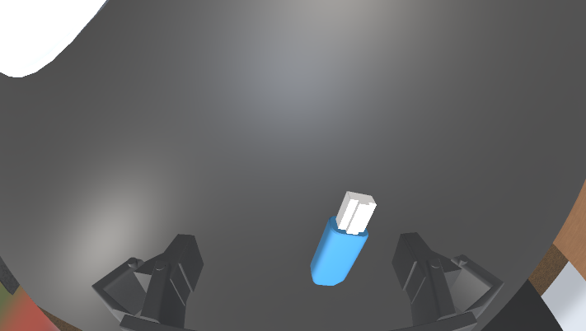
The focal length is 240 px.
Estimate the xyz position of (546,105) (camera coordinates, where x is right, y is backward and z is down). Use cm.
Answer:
(14.2, -8.2, -3.6)

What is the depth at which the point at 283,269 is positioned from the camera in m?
0.12

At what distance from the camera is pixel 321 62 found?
0.260 ft

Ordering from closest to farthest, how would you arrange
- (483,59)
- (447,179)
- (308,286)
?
(483,59) < (447,179) < (308,286)

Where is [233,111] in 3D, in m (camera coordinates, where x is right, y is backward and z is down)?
(-0.022, -0.086, -0.020)

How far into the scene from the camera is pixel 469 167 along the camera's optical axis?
0.10 m

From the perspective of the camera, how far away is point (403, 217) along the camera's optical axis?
0.357 feet

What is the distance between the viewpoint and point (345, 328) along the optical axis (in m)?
0.15

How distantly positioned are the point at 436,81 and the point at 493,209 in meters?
0.09

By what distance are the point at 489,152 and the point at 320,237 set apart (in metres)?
0.10

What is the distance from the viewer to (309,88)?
8.3 centimetres

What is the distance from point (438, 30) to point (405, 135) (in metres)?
0.04

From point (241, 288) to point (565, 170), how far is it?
247mm

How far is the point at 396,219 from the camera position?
0.11m

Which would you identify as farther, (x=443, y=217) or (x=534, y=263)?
(x=534, y=263)

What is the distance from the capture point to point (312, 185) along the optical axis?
0.10 meters

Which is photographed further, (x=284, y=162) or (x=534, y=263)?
(x=534, y=263)

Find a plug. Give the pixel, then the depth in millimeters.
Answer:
[342, 240], 96 millimeters
